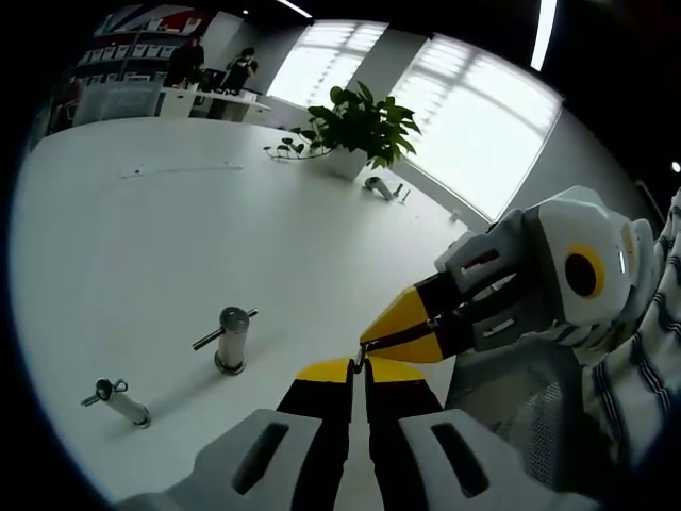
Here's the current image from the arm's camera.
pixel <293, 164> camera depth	645 millimeters
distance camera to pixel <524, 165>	1672 millimeters
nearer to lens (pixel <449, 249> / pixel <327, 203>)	pixel <449, 249>
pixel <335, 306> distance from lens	270 millimeters
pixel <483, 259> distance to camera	120 millimeters
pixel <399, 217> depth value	736 millimeters
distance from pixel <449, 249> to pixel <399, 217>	630 millimeters
